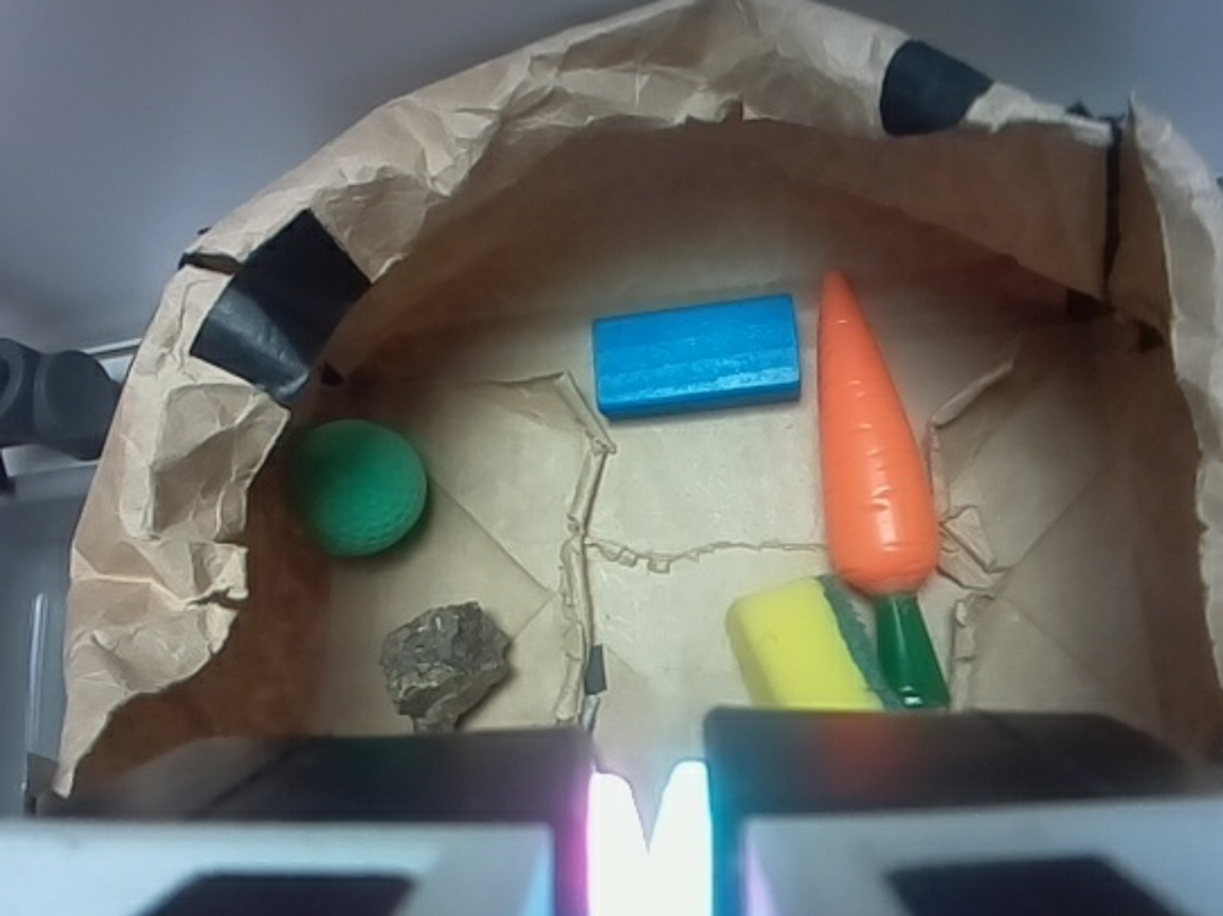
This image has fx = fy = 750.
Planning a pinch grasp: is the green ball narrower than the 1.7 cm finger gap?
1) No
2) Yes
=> 1) No
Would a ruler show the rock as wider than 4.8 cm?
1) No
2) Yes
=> 1) No
